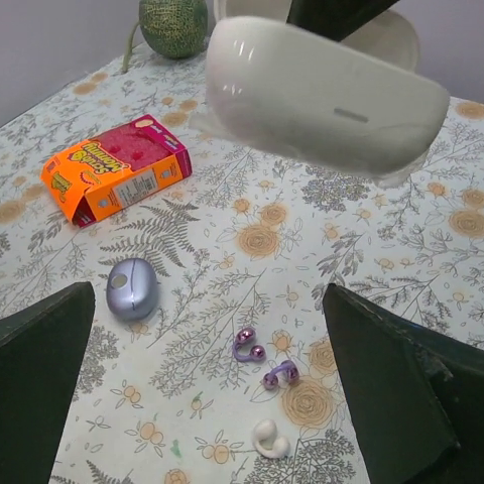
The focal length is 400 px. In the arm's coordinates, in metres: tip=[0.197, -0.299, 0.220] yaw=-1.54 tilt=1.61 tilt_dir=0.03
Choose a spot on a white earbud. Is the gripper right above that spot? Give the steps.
White earbud: pixel (264, 433)
Where the gripper would land: (231, 445)
Gap right in the picture: about 0.025 m
Gap up in the picture: about 0.005 m
Picture right, in the arm's axes = (cos(yaw), sin(yaw)) = (cos(-1.54), sin(-1.54)) = (0.031, -1.000)
Picture up, in the arm's axes = (-sin(yaw), cos(yaw)) = (1.000, 0.031)
Move = gap right * picture right + gap up * picture up = 0.025 * (0.031, -1.000) + 0.005 * (1.000, 0.031) = (0.006, -0.025) m
Goal = tip + move = (0.197, -0.299) + (0.006, -0.025) = (0.203, -0.324) m
Length of the move = sqrt(0.006^2 + (-0.025)^2) = 0.026 m
Lined up (within 0.02 m)? 0.026 >= 0.02, so no
